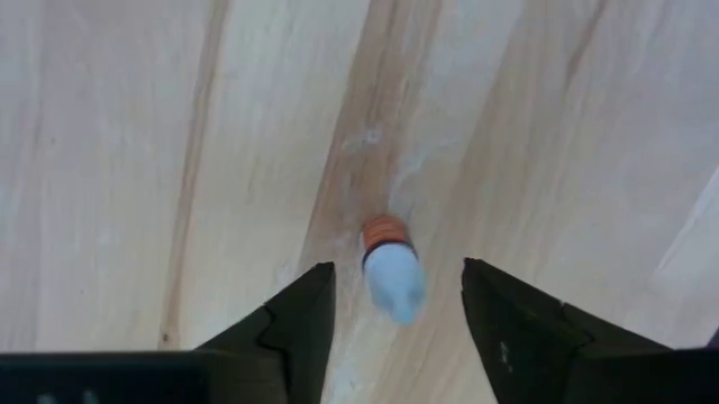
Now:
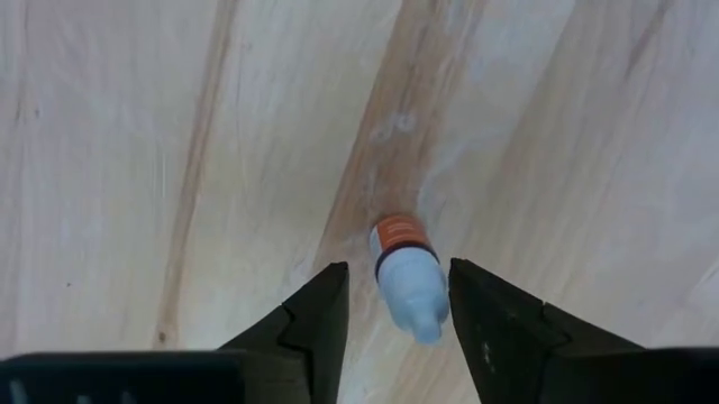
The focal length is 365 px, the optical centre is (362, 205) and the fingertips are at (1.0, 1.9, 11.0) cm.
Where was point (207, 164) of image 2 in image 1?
[201, 173]
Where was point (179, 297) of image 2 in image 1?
[179, 299]
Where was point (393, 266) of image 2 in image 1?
[375, 262]
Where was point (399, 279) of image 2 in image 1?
[380, 274]
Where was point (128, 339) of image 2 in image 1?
[134, 340]
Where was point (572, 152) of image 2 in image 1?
[526, 154]
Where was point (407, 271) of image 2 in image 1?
[387, 265]
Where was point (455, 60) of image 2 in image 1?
[412, 80]
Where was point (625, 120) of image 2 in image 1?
[570, 124]
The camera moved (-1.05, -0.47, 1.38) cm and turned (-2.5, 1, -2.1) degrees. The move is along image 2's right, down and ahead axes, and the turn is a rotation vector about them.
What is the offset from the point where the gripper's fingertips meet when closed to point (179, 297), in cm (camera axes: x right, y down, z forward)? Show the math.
Same point in image 1: (179, 299)
Lens distortion: small
Without the rotation = (179, 299) rotated by (2.5, -1, 2.1) degrees = (170, 276)
Parallax in y = 276 - 297 = -21 px
Pixels from centre = 276 - 205 = 71 px
Depth = (focal length * move down - pixels from centre * move ahead) / parallax = (365 * (-0.47) - 71 * 1.38) / (-21) = (-171.55 - 97.98) / (-21) = -269.53 / (-21) = 12.8 cm
Right of the camera = (x - centre x) * depth / focal length = (179 - 362) * 12.8 / 365 = -6.4 cm
Down from the camera = (y - centre y) * depth / focal length = (297 - 205) * 12.8 / 365 = 3.2 cm
From the fingertips = (right, down, depth) - fingertips = (-6.4, 3.2, 12.8) - (1.0, 1.9, 11.0) = (-7.4, 1.3, 1.8) cm
Would closing now pinch that exact spot? no
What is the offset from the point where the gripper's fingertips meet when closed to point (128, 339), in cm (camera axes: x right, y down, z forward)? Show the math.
Same point in image 1: (134, 340)
Lens distortion: small
Without the rotation = (134, 340) rotated by (2.5, -1, 2.1) degrees = (124, 315)
Parallax in y = 315 - 339 = -24 px
Pixels from centre = 315 - 205 = 110 px
Depth = (focal length * move down - pixels from centre * move ahead) / parallax = (365 * (-0.47) - 110 * 1.38) / (-24) = (-171.55 - 151.8) / (-24) = -323.35 / (-24) = 13.5 cm
Right of the camera: about -8.8 cm
Down from the camera: about 5.0 cm
From the fingertips = (right, down, depth) - fingertips = (-8.8, 5.0, 13.5) - (1.0, 1.9, 11.0) = (-9.8, 3.1, 2.5) cm
Would closing now pinch that exact spot? no
